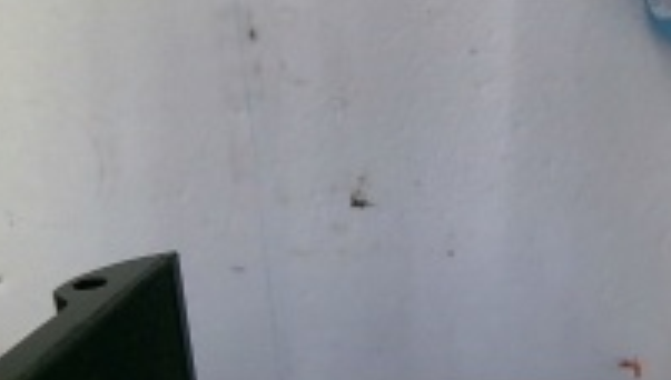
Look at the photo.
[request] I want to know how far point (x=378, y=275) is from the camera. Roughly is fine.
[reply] About 0.30 m from the camera.
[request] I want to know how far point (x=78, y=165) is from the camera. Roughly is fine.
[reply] About 0.31 m from the camera.
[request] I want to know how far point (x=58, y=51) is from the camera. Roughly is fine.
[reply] About 0.31 m from the camera.
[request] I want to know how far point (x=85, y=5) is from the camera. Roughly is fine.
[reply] About 0.30 m from the camera.
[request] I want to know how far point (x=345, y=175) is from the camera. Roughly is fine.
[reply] About 0.30 m from the camera.
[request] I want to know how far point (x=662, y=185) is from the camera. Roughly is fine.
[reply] About 0.28 m from the camera.
